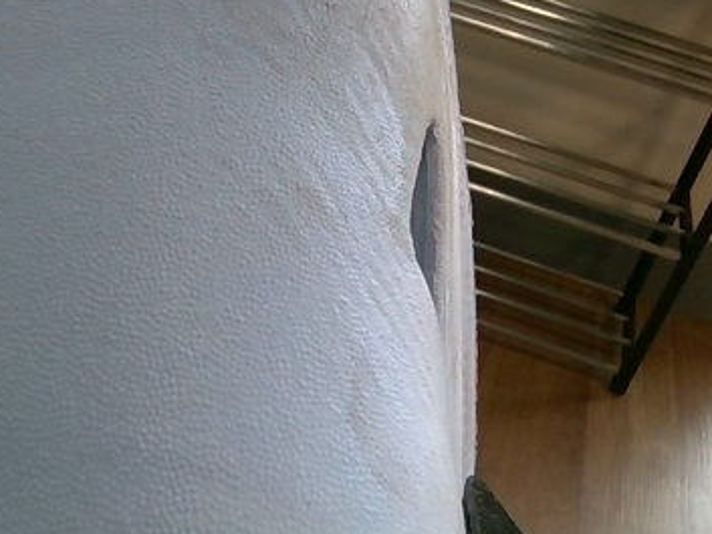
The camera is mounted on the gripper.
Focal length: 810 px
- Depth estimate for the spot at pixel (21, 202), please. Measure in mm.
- 73 mm
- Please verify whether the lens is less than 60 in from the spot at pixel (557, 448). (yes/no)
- yes
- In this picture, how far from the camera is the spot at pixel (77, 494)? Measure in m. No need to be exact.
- 0.06 m
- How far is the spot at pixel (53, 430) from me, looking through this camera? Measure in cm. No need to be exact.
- 6 cm
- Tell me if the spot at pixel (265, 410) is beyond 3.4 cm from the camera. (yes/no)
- yes
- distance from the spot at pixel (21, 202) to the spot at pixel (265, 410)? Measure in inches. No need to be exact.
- 1 in
